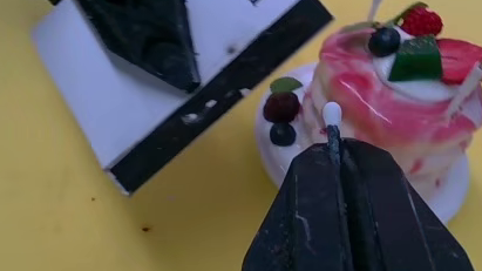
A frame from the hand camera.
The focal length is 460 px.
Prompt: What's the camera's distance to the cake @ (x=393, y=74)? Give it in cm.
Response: 20.4 centimeters

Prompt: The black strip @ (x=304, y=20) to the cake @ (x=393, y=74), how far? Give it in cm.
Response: 7.8 centimeters

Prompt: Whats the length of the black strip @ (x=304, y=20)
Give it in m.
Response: 0.084 meters

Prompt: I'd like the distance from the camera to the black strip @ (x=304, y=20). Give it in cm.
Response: 13.8 centimeters

